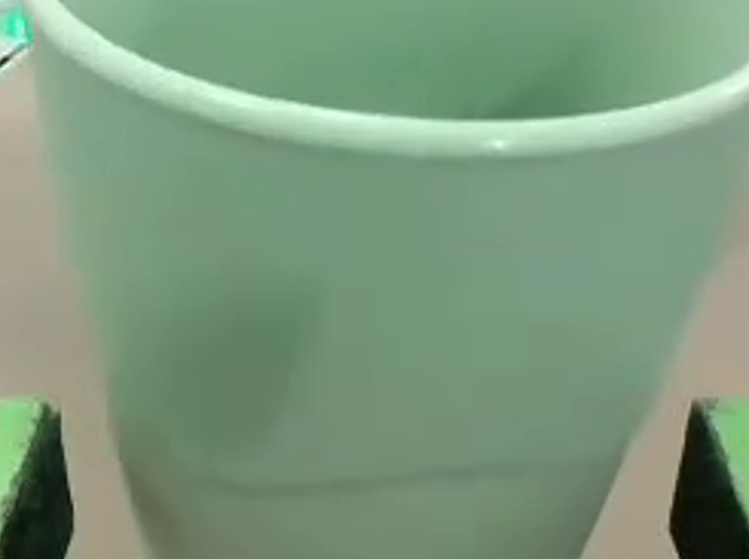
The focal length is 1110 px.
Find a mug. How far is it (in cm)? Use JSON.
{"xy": [359, 261], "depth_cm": 9.2}
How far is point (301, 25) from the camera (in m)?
0.161
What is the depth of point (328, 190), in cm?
8.8
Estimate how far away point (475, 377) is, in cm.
10.2
